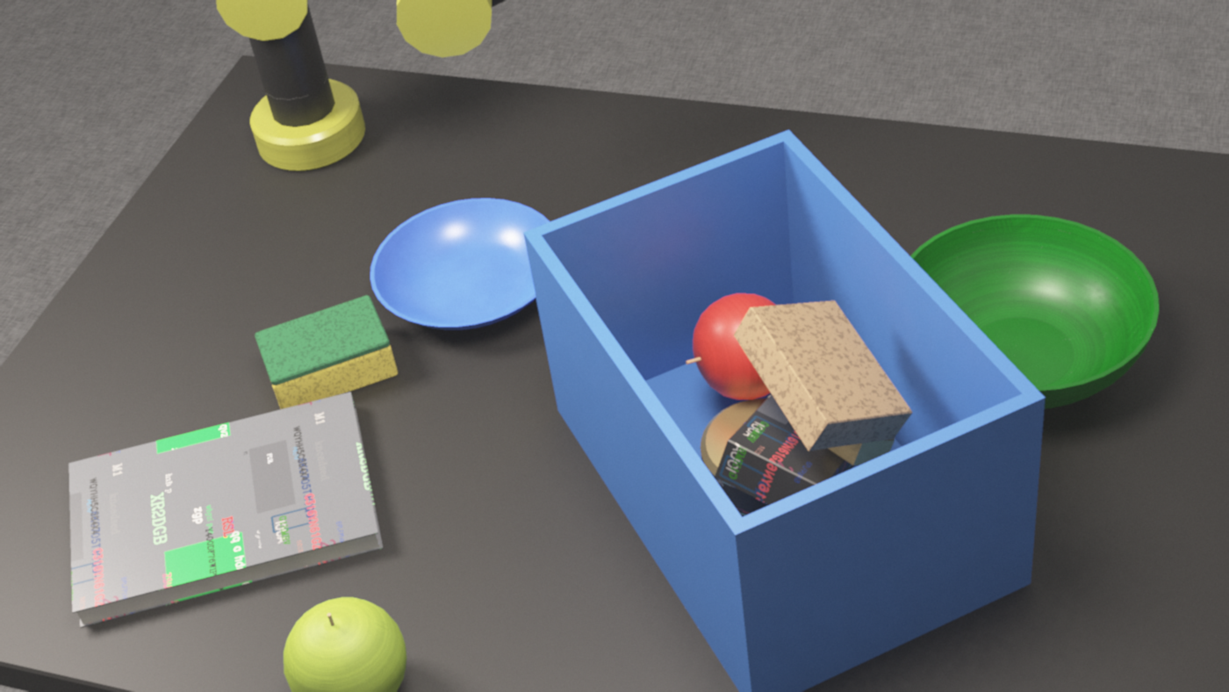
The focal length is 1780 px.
If you measured from the camera, would the box at pixel (x=822, y=374) or the sponge at pixel (x=327, y=353) be closer?
the box
Say whether the bowl at pixel (x=1048, y=298) is located less than 2 ft from the camera that shot this.
no
Say which is more distant from the camera: pixel (x=711, y=49) or pixel (x=995, y=442).
pixel (x=711, y=49)
Calculate the distance from the bowl at pixel (x=1048, y=298) to the sponge at pixel (x=327, y=353). Report lengths in feet. No need to be exact.
2 ft
Is it the case that pixel (x=861, y=573) is closer to the camera than pixel (x=426, y=1)?
yes
Please report the distance between the lens and pixel (x=568, y=342). Report lengths in feet. No need to be exact.
4 ft
At what distance from the camera does pixel (x=903, y=437) appear? Report lengths in feet. No need to be exact.
4 ft
